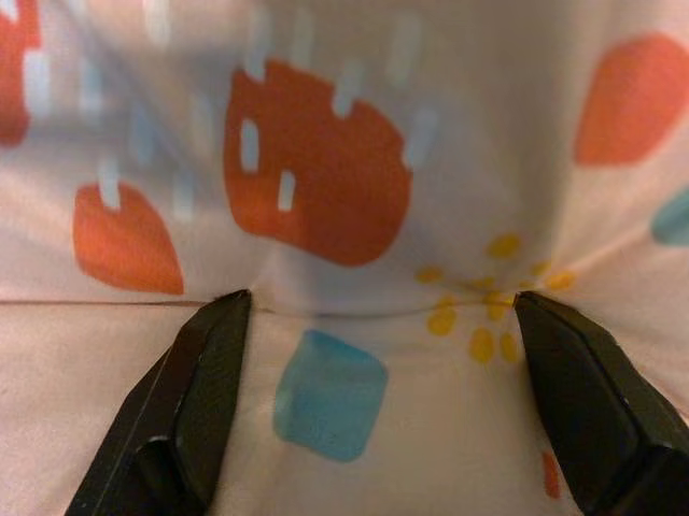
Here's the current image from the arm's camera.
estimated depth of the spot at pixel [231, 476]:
86 mm
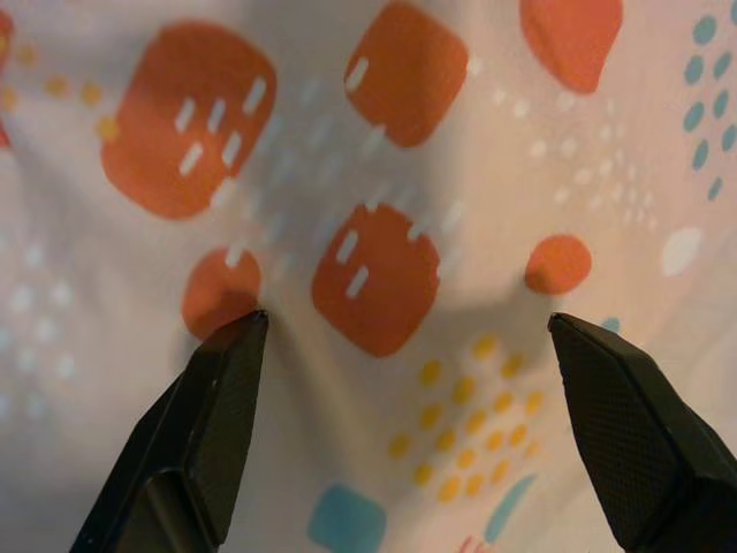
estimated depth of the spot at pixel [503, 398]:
138 mm
